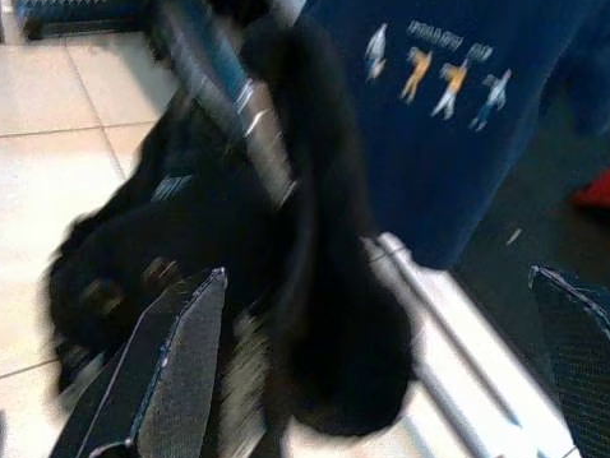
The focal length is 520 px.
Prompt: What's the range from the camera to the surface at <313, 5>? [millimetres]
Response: Close to 622 millimetres.

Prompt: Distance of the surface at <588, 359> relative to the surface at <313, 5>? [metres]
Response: 0.61 metres or so.

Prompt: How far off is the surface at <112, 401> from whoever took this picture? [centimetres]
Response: The depth is 7 centimetres.

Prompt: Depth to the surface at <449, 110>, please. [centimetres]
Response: It's 65 centimetres away.

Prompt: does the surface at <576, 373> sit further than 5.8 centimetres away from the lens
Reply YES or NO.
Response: YES

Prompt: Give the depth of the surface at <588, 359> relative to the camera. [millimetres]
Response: 86 millimetres or so.

